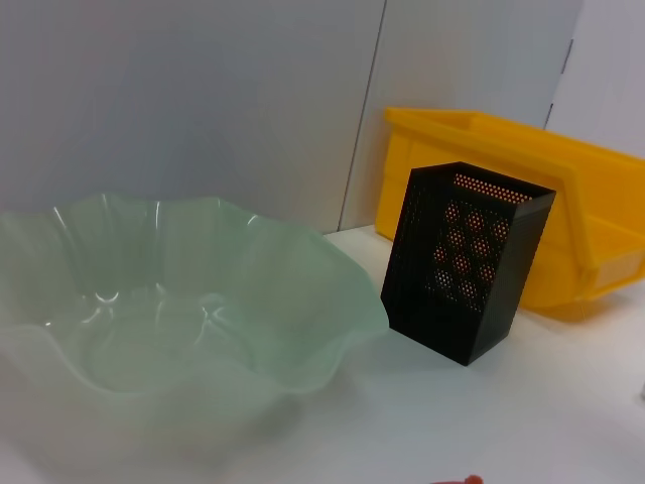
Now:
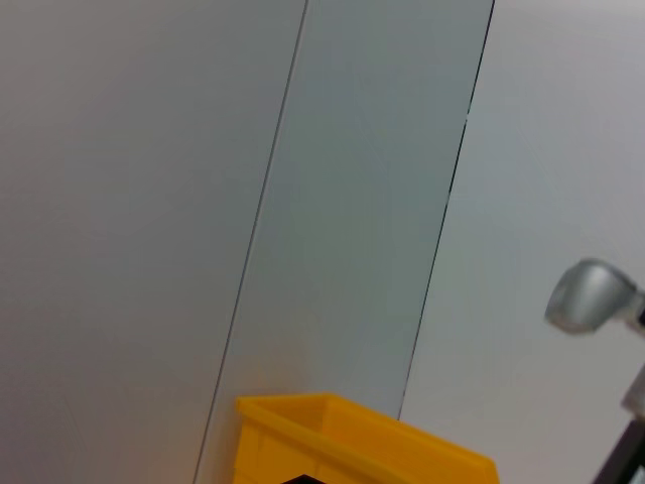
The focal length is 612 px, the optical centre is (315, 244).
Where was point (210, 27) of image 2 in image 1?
out of view
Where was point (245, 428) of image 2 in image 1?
[394, 137]
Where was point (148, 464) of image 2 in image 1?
[309, 163]
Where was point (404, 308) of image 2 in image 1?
[555, 26]
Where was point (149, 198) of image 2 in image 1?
out of view
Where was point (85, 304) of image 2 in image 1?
out of view
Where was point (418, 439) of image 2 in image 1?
[569, 146]
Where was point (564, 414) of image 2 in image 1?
out of view
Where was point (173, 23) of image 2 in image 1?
out of view
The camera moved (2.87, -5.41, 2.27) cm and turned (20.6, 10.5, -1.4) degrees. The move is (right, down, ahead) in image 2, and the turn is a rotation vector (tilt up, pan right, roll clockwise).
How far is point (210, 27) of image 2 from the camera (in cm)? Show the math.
Same point in image 1: out of view, so can't triangulate
Depth by eye ≈ 45.1 cm
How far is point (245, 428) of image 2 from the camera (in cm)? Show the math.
Same point in image 1: (394, 137)
Lens distortion: small
Corrected for the turn = (394, 137) rotated by (-20.6, -10.5, 1.4) degrees = (280, 361)
Parallax in y = 361 − 428 = -67 px
Pixels from centre = 361 − 244 = 117 px
Depth = (focal length × move down − pixels from centre × move ahead) ÷ parallax = (612 × (-5.41) − 117 × 2.27) ÷ (-67) = (-3310.92 − 265.59) ÷ (-67) = -3576.51 ÷ (-67) = 53.4 cm
